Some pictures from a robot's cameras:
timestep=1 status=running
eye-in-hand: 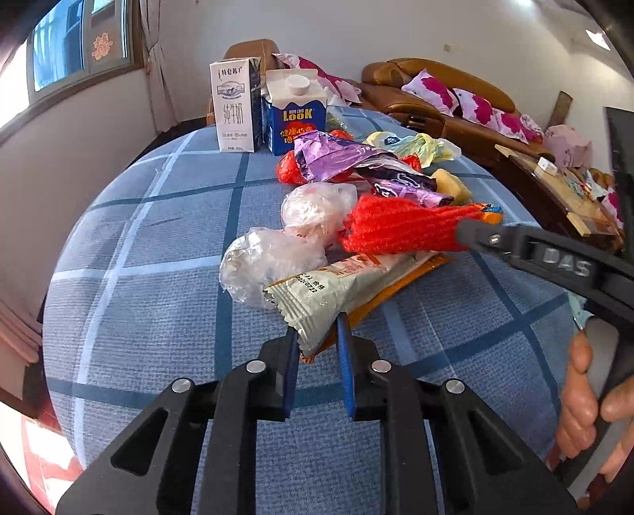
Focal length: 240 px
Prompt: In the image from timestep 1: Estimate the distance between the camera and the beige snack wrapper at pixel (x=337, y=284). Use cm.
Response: approximately 12.0 cm

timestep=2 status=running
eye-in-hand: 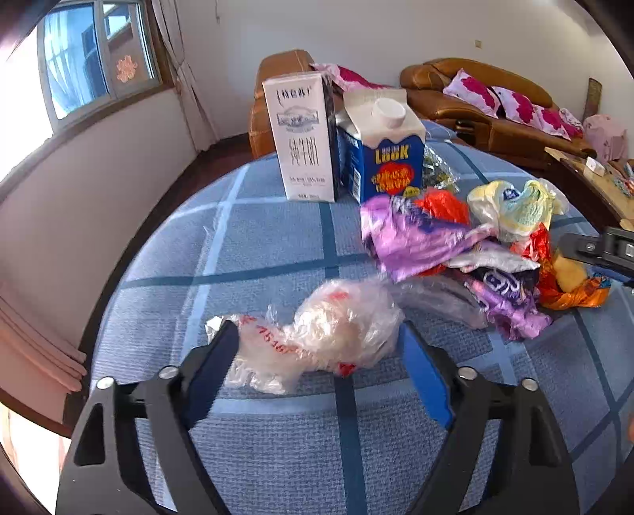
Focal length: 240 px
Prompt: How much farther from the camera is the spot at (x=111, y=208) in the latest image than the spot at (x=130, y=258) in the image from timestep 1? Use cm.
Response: 84.8 cm

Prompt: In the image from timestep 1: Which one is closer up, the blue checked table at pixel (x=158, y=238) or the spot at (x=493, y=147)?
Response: the blue checked table at pixel (x=158, y=238)

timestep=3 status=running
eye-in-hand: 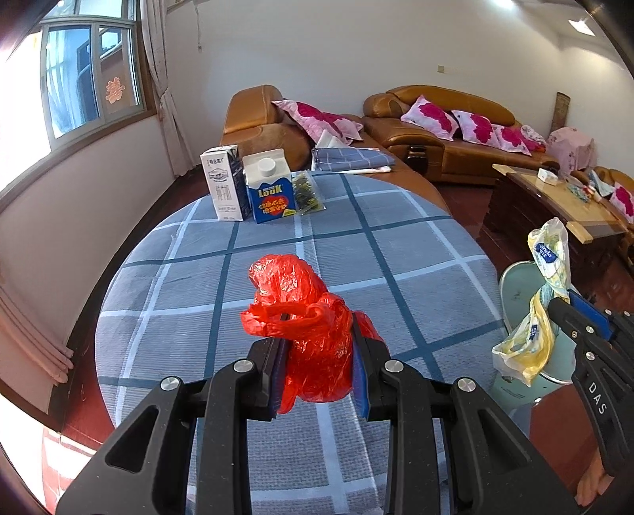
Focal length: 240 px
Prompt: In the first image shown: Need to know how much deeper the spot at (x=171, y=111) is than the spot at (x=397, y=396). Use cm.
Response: approximately 165.0 cm

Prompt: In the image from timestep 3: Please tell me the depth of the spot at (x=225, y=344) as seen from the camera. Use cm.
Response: approximately 23.5 cm

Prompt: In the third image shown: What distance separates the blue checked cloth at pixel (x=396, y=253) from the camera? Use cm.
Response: approximately 32.2 cm

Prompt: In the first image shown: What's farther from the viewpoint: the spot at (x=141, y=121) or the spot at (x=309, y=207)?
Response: the spot at (x=141, y=121)

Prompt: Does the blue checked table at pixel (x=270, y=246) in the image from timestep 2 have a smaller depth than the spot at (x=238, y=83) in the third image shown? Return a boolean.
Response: true

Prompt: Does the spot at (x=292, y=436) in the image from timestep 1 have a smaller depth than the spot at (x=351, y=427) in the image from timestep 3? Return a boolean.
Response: true

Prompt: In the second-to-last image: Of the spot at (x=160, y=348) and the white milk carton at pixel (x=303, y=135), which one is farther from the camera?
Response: the white milk carton at pixel (x=303, y=135)

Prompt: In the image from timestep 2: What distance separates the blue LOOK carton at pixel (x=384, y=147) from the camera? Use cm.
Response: approximately 19.7 cm

